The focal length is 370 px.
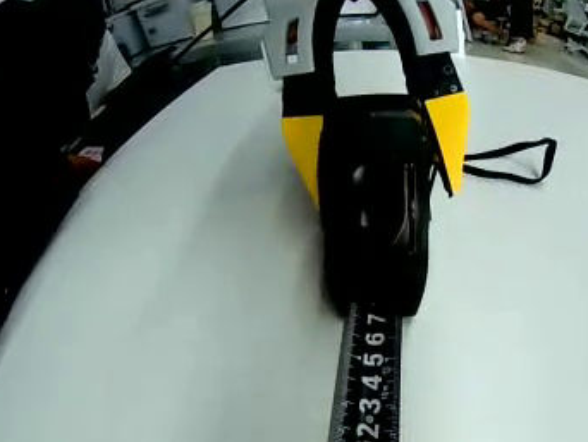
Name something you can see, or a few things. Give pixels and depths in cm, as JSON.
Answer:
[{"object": "blade", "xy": [368, 380], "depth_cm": 12.6}]

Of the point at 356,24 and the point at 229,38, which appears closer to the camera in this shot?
the point at 356,24

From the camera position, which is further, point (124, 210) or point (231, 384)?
point (124, 210)

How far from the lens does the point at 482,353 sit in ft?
0.445

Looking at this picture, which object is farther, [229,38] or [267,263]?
[229,38]

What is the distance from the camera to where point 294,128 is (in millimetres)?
173

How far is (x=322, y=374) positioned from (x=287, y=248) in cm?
8.3

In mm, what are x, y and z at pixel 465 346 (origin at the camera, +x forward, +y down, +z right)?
(140, 54, 75)

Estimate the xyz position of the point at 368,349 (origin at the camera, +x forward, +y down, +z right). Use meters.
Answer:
(0.137, 0.052, 0.030)

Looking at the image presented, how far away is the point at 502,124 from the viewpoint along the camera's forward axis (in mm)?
300

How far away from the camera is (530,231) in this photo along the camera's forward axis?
18.7 centimetres

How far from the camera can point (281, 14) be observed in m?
0.169

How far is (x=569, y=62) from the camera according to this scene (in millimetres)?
2900

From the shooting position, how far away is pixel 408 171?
127mm

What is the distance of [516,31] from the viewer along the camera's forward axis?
9.947ft

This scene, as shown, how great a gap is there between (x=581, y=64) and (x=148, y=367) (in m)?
4.621

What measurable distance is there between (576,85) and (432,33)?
1.513ft

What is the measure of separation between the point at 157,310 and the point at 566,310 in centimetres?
22.1
